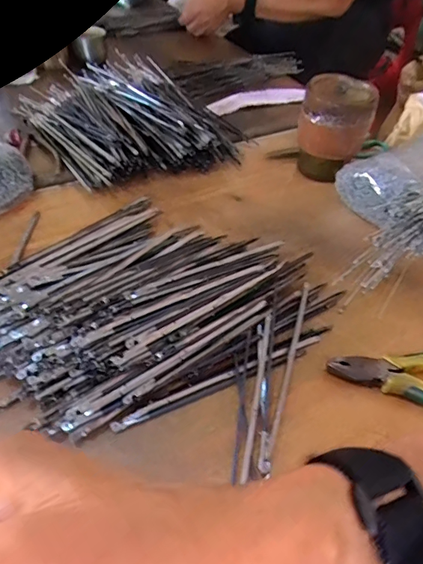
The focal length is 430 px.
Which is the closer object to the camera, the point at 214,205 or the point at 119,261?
the point at 119,261

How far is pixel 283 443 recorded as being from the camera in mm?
318

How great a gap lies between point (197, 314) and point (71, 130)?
0.345 meters

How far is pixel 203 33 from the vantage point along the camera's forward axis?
0.942 metres

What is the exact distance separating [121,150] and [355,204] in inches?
11.36

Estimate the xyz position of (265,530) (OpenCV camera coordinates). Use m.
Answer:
(0.014, 0.065, 0.112)

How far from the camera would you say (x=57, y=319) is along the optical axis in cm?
32.9

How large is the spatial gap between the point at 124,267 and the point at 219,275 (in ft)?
0.282

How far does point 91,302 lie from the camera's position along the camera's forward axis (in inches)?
13.47

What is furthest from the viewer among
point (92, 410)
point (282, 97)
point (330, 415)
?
point (282, 97)

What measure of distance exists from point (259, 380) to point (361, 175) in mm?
278

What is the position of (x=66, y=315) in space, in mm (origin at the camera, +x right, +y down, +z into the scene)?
(-112, 26, 332)

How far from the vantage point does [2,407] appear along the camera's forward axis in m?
0.319

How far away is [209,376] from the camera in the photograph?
0.348 m

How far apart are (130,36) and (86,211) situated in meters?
0.593

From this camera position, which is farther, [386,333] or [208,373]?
[386,333]

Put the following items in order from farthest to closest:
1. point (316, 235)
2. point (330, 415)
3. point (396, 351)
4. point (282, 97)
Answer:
point (282, 97) > point (316, 235) > point (396, 351) > point (330, 415)

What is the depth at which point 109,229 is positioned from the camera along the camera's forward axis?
459 millimetres

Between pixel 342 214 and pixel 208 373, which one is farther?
pixel 342 214

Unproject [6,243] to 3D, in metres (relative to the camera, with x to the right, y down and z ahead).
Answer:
(-0.214, -0.040, 0.448)

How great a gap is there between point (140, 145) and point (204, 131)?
87 millimetres

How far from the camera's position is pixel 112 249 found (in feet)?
1.388

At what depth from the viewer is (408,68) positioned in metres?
1.708
